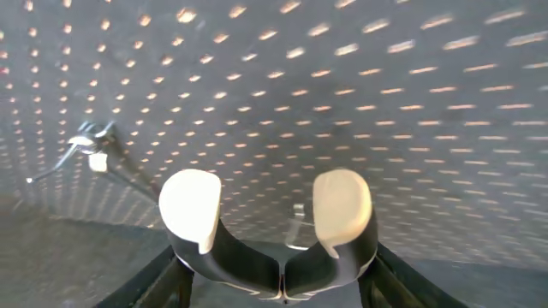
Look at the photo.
farthest of the surface at (373,192) and the surface at (239,129):
The surface at (373,192).
farthest of the surface at (175,221) and the surface at (330,57):
The surface at (330,57).
farthest of the surface at (103,92) and the surface at (352,100):
The surface at (103,92).
depth at the surface at (442,193):
218 mm.
true distance the surface at (175,221) to the surface at (373,192):
203 mm.
